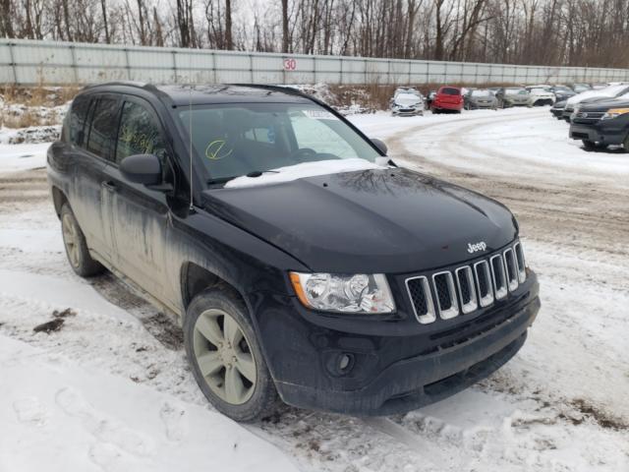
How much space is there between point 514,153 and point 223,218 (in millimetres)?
12267

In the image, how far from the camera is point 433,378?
241 cm

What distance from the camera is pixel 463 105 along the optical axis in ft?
106

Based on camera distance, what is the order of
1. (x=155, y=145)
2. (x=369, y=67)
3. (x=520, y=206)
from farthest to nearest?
1. (x=369, y=67)
2. (x=520, y=206)
3. (x=155, y=145)

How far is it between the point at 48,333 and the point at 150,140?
1.64m

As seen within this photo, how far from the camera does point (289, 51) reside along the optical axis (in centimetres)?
4547

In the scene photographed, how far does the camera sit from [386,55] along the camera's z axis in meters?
50.8

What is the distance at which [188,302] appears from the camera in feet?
10.3

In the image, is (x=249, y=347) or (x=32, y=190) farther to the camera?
(x=32, y=190)

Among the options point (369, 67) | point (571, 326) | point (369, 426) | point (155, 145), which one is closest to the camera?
point (369, 426)

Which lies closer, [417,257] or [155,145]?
[417,257]

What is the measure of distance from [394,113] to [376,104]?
14.6ft

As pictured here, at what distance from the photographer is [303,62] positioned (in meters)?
32.2

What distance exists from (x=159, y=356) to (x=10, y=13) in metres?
34.4

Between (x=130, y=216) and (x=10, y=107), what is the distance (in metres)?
17.9

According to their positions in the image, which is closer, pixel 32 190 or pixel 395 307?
pixel 395 307

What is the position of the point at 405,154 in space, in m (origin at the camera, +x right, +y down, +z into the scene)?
(2.36, -2.10, 13.27)

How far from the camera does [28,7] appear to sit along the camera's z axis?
3278cm

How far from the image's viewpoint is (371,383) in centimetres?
231

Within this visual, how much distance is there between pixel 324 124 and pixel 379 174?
2.88ft

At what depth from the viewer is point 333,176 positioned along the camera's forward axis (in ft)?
10.9

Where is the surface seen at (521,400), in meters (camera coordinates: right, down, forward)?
(1.23, 0.98, 3.05)

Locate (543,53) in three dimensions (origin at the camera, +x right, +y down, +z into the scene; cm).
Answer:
(3149, -2502, 7025)
